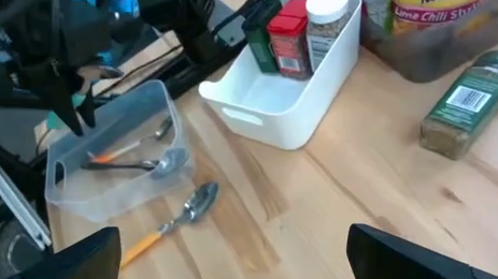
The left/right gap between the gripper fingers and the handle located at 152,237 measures 8.3 cm left.
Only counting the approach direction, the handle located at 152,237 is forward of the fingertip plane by 29.9 cm.
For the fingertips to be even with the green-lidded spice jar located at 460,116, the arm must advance 23.5 cm.
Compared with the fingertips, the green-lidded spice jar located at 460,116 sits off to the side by 22.7 cm right.
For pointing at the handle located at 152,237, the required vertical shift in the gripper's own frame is down.
